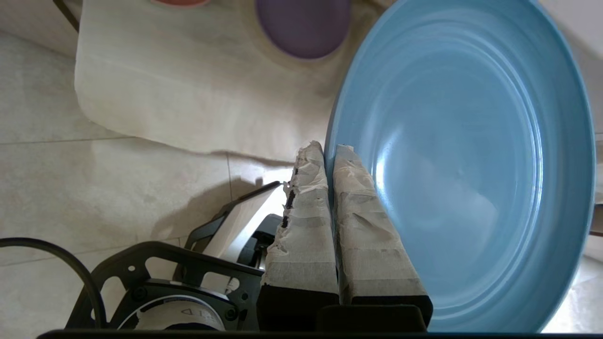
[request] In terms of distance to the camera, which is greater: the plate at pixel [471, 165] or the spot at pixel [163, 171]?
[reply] the spot at pixel [163, 171]
